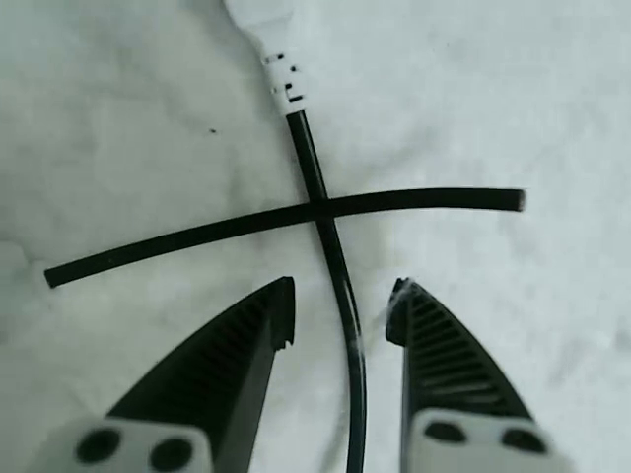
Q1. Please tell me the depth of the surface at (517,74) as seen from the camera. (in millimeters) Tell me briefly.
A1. Measured from the camera, the surface at (517,74) is 130 millimeters away.

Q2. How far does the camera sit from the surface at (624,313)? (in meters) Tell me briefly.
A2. From the lens, the surface at (624,313) is about 0.143 meters away.

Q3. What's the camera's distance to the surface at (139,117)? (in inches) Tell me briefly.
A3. From the lens, the surface at (139,117) is about 5.1 inches away.

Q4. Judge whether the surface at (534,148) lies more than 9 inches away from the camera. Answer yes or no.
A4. no

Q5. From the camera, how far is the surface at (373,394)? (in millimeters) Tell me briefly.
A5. Measured from the camera, the surface at (373,394) is 148 millimeters away.

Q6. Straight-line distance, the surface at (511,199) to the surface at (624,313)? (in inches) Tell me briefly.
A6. Straight-line distance, the surface at (511,199) to the surface at (624,313): 2.1 inches.

